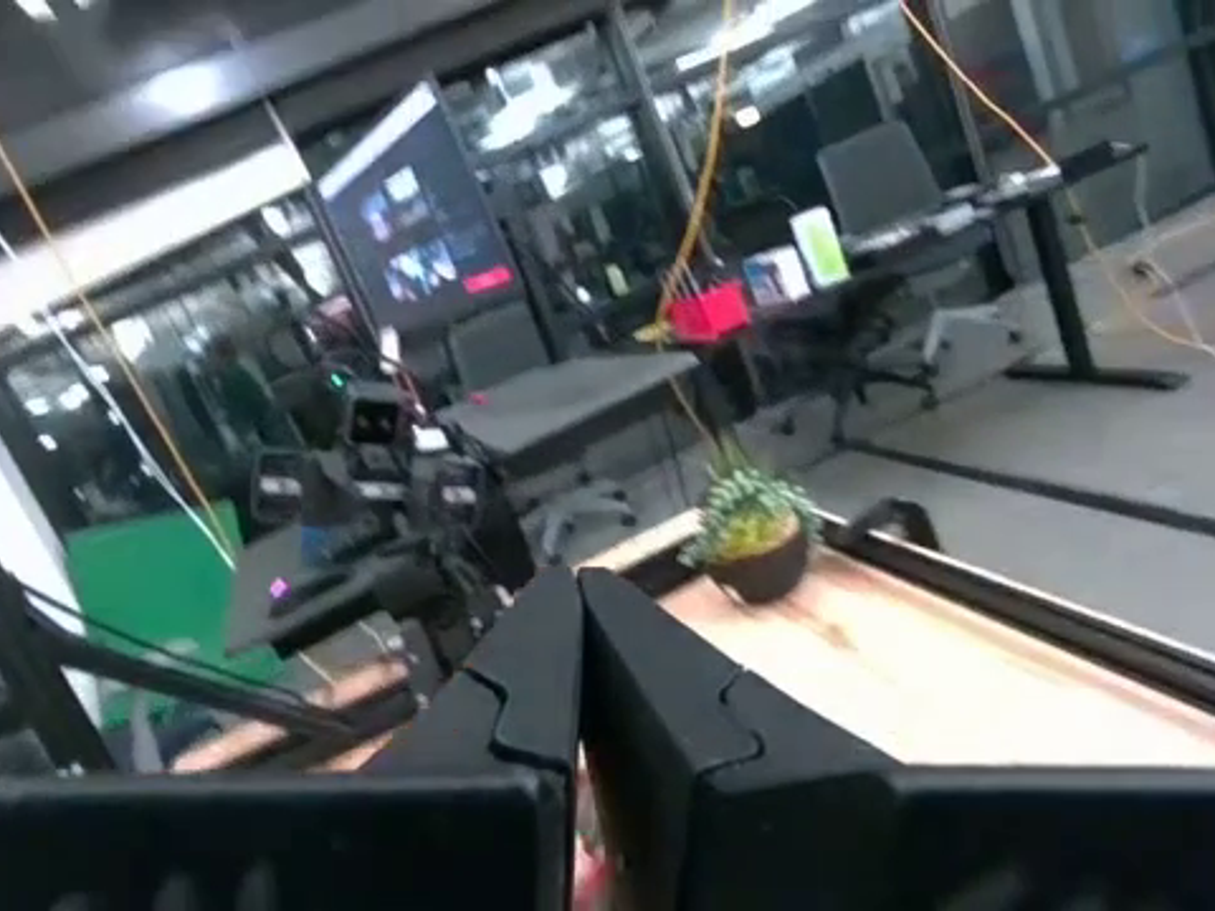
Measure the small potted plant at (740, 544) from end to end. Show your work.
Physical size ≈ 10.8 cm
Endpoints: (718, 581), (781, 480)
Size in pixels = √((781 − 718)² + (581 − 480)²) = 119 px
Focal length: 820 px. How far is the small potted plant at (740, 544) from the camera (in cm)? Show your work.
Distance from the camera = focal length × physical size / size in pixels = 820 × 10.8 / 119 = 74.4 cm
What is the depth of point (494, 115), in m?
3.95
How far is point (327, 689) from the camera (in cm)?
95.9
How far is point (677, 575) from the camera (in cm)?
85.9
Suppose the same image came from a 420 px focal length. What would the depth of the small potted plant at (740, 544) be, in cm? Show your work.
Distance from the camera = focal length × physical size / size in pixels = 420 × 10.8 / 119 = 38.1 cm
